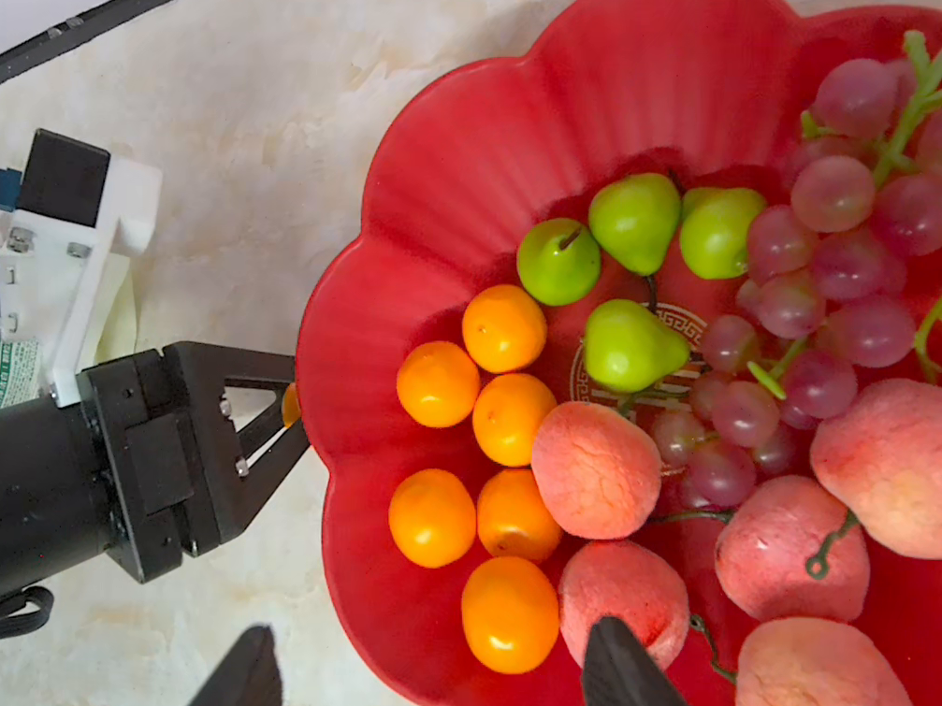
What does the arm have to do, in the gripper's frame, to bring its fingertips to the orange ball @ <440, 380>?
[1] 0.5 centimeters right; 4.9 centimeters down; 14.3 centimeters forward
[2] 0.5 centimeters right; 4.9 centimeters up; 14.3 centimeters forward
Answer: [1] 0.5 centimeters right; 4.9 centimeters down; 14.3 centimeters forward
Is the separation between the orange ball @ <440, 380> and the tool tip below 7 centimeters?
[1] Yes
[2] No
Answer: [2] No
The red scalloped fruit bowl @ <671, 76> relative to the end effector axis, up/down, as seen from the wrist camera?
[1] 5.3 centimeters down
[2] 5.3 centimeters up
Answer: [2] 5.3 centimeters up
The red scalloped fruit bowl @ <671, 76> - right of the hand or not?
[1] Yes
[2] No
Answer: [1] Yes
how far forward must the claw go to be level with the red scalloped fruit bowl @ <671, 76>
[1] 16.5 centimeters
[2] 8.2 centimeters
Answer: [1] 16.5 centimeters
